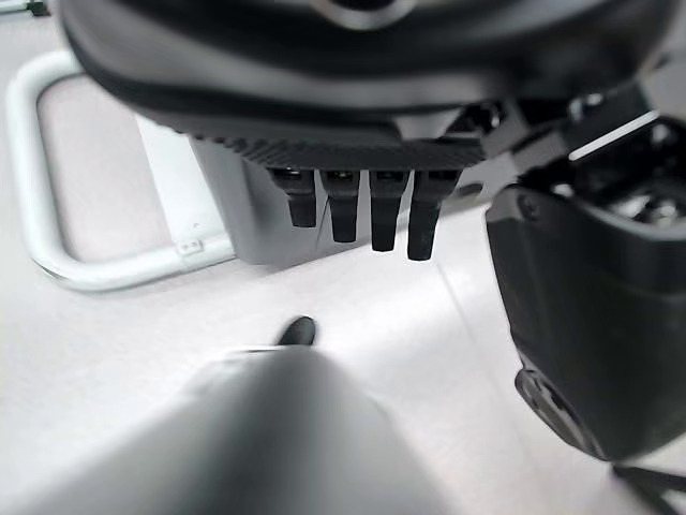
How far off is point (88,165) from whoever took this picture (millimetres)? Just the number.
608
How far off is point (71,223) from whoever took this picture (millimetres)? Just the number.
574
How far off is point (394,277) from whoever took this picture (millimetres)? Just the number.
667
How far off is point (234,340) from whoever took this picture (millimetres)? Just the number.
568
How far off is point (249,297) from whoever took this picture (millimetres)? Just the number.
594
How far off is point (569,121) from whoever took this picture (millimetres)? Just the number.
62
